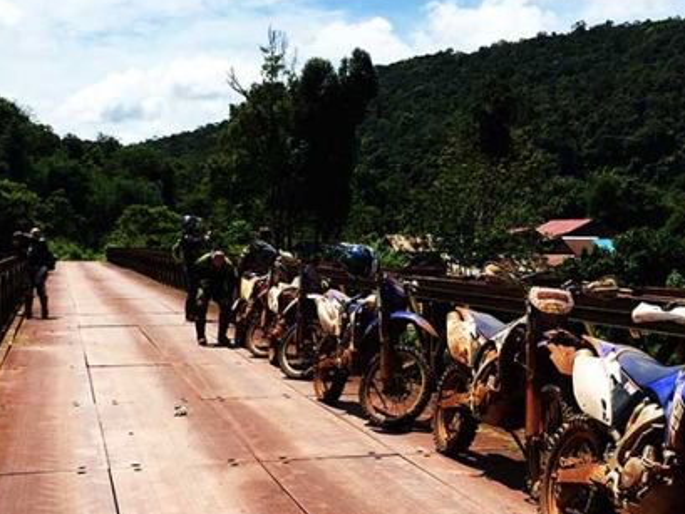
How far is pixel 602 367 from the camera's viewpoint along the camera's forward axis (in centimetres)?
429

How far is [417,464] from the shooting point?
623 centimetres

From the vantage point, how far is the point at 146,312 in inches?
725

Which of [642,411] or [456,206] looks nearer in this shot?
[642,411]

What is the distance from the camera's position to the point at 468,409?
20.5ft

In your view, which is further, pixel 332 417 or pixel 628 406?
pixel 332 417

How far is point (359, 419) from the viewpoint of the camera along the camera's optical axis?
777 centimetres

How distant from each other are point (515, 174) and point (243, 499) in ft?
93.5

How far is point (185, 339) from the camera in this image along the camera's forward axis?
1361cm

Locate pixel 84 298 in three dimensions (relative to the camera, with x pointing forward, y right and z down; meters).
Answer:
(22.50, -5.67, 0.93)

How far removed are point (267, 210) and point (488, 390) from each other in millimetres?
37154

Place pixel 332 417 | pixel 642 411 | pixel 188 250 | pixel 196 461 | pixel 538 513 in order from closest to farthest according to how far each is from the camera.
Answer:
pixel 642 411 → pixel 538 513 → pixel 196 461 → pixel 332 417 → pixel 188 250

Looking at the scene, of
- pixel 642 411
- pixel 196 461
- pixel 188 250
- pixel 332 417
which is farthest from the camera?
pixel 188 250

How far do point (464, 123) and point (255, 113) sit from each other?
1076 cm

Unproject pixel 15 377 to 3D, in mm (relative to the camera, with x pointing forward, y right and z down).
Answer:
(9972, -3185, 1181)

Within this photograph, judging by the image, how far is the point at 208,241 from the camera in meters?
15.9

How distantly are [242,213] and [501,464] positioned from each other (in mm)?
37441

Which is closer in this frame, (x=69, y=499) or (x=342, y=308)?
(x=69, y=499)

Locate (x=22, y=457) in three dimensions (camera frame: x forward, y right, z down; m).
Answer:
(6.37, -2.00, 1.26)

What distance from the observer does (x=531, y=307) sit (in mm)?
5308

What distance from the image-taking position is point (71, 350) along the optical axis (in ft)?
40.4

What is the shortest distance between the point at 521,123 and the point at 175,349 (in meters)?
59.4

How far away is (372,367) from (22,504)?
118 inches
